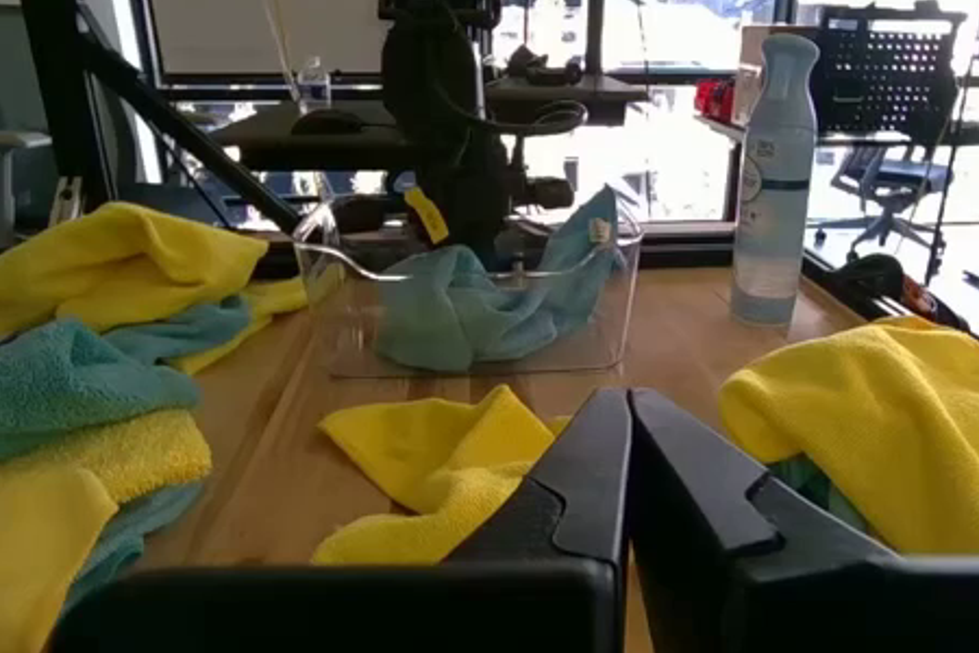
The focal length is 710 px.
<question>If every pixel's x were replaced by width minus x, which side would the teal towel at (57, 382) land on, left or right?</question>
<answer>Right</answer>
<question>Suppose the picture is rotated 270 degrees clockwise. Is the teal towel at (57, 382) then in the top or bottom half?</question>
<answer>Bottom</answer>
